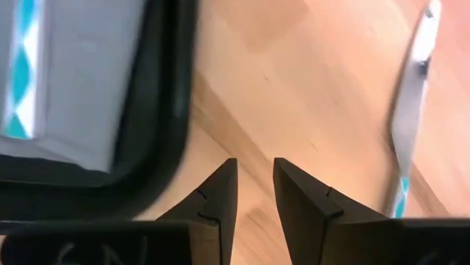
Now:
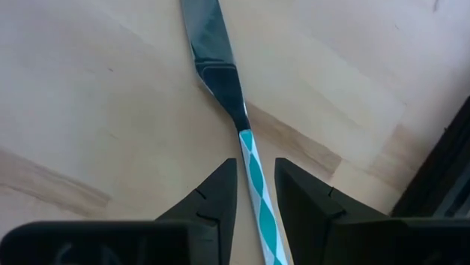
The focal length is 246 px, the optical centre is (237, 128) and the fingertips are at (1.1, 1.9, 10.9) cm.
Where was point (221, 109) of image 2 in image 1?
[391, 152]
